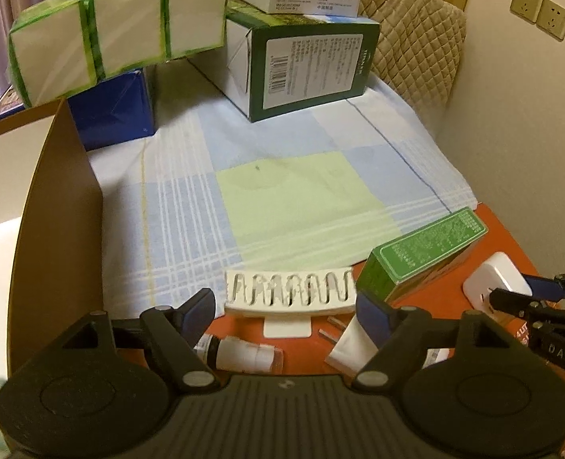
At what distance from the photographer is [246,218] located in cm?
26.5

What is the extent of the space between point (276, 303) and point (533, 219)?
816 millimetres

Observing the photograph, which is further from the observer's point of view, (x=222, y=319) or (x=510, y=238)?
(x=510, y=238)

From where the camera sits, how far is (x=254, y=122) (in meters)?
0.356

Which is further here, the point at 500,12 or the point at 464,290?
the point at 500,12

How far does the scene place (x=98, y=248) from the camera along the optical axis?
0.223 m

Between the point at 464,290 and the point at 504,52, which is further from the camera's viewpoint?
the point at 504,52

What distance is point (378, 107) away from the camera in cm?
40.8

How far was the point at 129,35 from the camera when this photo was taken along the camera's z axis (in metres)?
0.225

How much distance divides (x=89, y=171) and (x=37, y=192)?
11.5 centimetres

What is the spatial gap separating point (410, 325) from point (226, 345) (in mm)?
131

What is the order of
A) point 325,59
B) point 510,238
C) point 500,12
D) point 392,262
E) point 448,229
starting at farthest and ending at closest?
1. point 500,12
2. point 325,59
3. point 510,238
4. point 448,229
5. point 392,262

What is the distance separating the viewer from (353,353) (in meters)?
0.177

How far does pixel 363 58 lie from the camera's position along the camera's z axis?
1.198 ft

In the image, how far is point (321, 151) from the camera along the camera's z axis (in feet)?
1.089

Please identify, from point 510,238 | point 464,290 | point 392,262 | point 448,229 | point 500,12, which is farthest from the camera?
point 500,12

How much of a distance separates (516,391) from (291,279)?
6.07 inches

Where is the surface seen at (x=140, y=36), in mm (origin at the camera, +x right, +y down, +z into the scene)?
(-148, -198, 235)

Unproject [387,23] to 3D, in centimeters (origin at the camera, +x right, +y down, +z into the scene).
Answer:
(21.6, -42.2, 47.8)

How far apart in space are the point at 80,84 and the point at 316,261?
289mm

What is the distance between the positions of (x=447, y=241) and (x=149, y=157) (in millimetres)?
305

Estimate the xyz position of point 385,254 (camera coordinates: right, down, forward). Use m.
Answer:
(0.070, 0.017, 0.192)

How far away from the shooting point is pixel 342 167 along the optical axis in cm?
32.0
